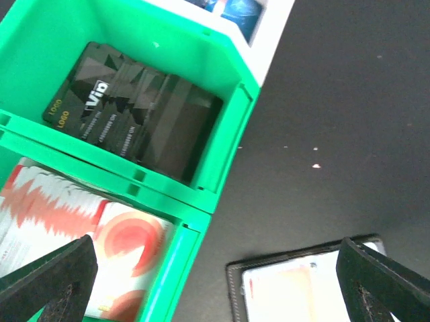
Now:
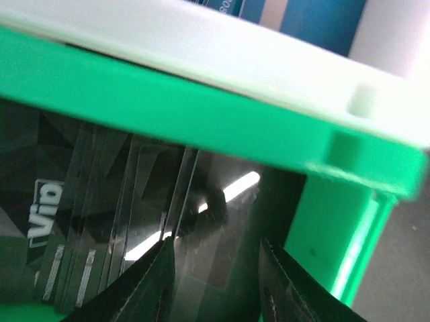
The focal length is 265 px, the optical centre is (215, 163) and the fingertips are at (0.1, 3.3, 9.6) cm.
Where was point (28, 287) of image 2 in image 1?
[77, 129]
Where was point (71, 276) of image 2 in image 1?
[100, 126]
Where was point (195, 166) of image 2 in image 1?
[170, 83]
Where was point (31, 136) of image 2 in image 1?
[102, 61]
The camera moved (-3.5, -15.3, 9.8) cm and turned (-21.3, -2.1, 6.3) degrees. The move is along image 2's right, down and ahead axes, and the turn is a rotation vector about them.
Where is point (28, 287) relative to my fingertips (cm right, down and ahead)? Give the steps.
Match in image 1: (77, 129)
Lens distortion: small
Without the rotation = (77, 129) rotated by (21.3, 2.1, -6.3) degrees = (65, 38)
Disparity in y = 38 - 287 = -249 px
Pixels from centre = 38 - 163 = -125 px
Depth = (focal length · move down - pixels from centre · move ahead) / disparity = (265 · (-15.3) - (-125) · 9.8) / (-249) = (-4054.5 - (-1225)) / (-249) = -2829.5 / (-249) = 11.4 cm
Right of the camera ≈ -8.2 cm
Down from the camera ≈ 5.4 cm
Offset = (right, down, depth) - fingertips = (-8.2, 5.4, 11.4) - (0.1, 3.3, 9.6) = (-8.3, 2.1, 1.8) cm
Is that point where the fingertips would close? no
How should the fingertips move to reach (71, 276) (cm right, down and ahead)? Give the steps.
Match in image 1: (100, 126)
Lens distortion: small
Without the rotation = (100, 126) rotated by (21.3, 2.1, -6.3) degrees = (89, 31)
Disparity in y = 31 - 276 = -245 px
Pixels from centre = 31 - 163 = -132 px
Depth = (focal length · move down - pixels from centre · move ahead) / disparity = (265 · (-15.3) - (-132) · 9.8) / (-245) = (-4054.5 - (-1293.6)) / (-245) = -2760.9 / (-245) = 11.3 cm
Right of the camera = (x - centre x) · depth / focal length = (71 - 215) · 11.3 / 265 = -6.1 cm
Down from the camera = (y - centre y) · depth / focal length = (276 - 163) · 11.3 / 265 = 4.8 cm
Offset = (right, down, depth) - fingertips = (-6.1, 4.8, 11.3) - (0.1, 3.3, 9.6) = (-6.2, 1.5, 1.7) cm
Is that point where the fingertips would close? no
